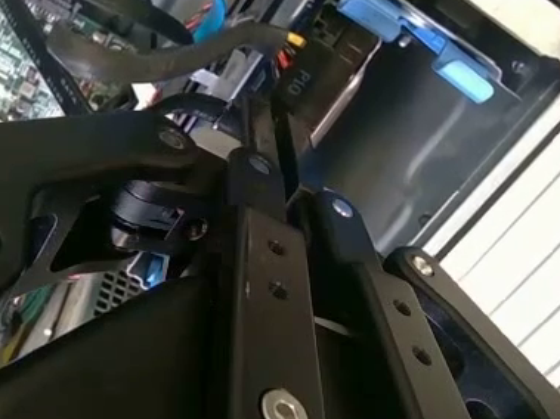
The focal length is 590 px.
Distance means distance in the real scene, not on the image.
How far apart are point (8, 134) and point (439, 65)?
4.39 inches

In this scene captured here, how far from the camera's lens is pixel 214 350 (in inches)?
3.12

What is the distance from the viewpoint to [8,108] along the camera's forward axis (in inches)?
11.49

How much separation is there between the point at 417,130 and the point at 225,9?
0.266 feet

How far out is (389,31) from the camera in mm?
148

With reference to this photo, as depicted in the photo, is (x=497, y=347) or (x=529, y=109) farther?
(x=529, y=109)

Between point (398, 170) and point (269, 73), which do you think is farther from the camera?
point (398, 170)

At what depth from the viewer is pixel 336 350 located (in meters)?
0.10

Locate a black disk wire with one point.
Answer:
[217, 47]

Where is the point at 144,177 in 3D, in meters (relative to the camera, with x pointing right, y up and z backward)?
(-0.025, 0.006, -0.106)

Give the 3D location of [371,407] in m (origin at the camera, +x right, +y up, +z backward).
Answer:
(0.013, -0.028, -0.086)

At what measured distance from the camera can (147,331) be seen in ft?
0.26

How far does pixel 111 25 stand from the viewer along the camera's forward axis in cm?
27.9

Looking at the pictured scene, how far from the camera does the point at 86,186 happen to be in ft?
0.31

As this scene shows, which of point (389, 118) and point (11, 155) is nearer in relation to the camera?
point (11, 155)

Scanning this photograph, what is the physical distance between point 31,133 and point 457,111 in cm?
14.5

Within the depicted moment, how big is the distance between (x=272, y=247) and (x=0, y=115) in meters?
0.25

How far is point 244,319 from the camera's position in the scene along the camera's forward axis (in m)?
0.08
